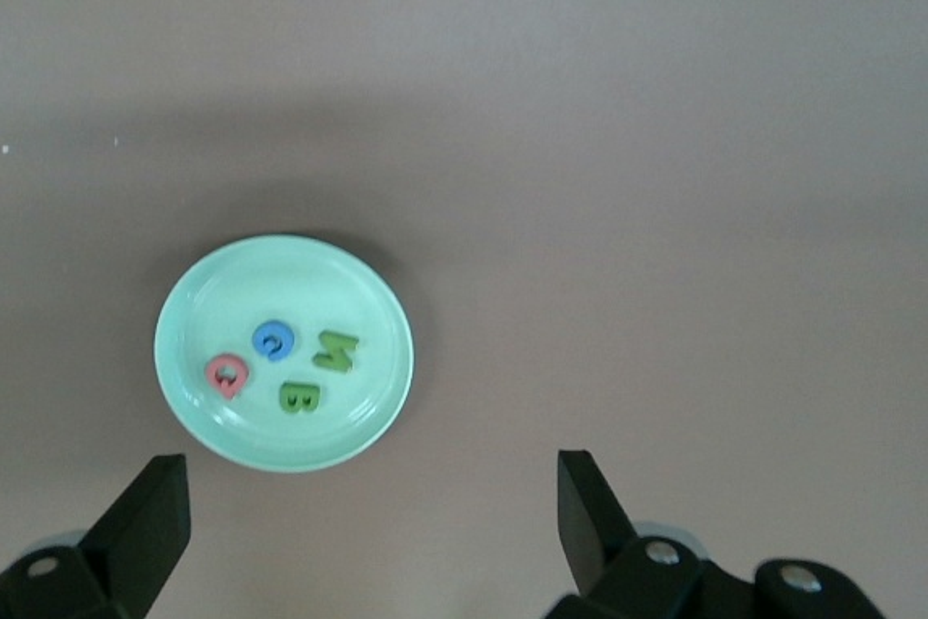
For alignment with the round pale green plastic plate @ (301, 282), the direction of travel is left.
The remaining forward travel before the fingers are even with the round pale green plastic plate @ (301, 282) is 0.32 m.
